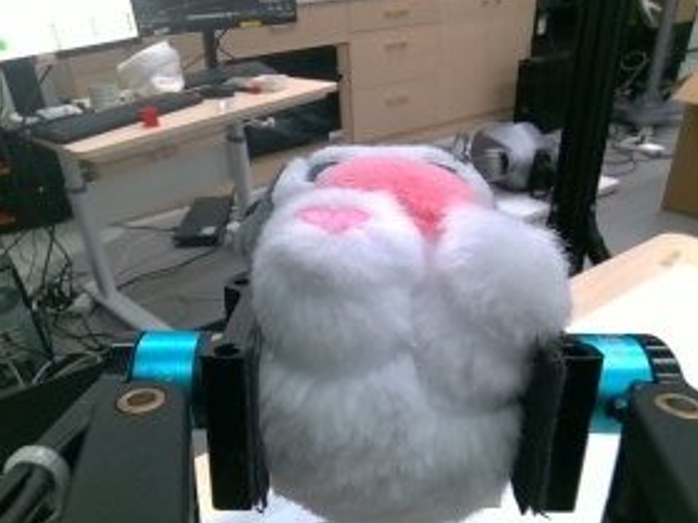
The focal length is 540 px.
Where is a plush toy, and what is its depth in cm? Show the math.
Pixel: (410, 280)
Endpoints: (263, 354), (567, 319)
Span in pixels = sqrt((567 - 263)**2 + (354 - 319)**2) = 306 px
Physical span ~ 4.5 cm
Distance = focal length * physical span / span in pixels = 540 * 4.5 / 306 = 7.9 cm
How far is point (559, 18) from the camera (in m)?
3.275
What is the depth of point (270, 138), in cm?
271.5
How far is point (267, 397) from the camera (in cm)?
7.8
